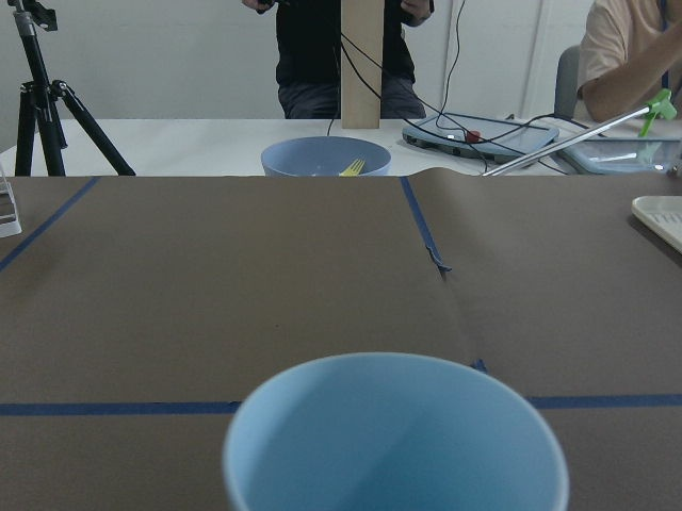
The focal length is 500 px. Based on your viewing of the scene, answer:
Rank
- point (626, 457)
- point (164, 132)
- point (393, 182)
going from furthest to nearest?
point (164, 132) → point (393, 182) → point (626, 457)

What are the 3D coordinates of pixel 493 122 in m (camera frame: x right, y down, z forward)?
(0.353, -0.315, 1.150)

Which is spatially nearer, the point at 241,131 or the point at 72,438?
the point at 72,438

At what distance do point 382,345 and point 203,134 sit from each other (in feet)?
3.121

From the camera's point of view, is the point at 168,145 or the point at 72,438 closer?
the point at 72,438

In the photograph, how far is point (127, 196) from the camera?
589mm

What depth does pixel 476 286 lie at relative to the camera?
43.1 centimetres

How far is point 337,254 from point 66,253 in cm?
25.7

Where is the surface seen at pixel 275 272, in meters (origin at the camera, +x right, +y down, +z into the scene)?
(-0.060, 0.012, 0.447)

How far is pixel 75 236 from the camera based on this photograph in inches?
19.68

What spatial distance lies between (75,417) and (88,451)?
32 mm

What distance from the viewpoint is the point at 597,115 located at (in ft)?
4.338

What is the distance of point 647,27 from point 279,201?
1.285m

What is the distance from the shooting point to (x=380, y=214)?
0.555 meters

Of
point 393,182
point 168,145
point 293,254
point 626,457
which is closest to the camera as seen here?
point 626,457

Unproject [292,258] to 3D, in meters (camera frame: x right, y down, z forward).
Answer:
(-0.047, 0.000, 0.470)

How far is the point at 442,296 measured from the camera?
1.368 ft

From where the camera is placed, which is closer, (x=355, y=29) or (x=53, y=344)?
(x=53, y=344)

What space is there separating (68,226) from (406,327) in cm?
37.5

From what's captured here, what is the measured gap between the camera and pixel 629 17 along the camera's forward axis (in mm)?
1347

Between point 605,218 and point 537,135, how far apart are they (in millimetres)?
578

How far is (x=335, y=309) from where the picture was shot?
400 mm

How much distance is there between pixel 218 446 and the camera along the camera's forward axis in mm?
283
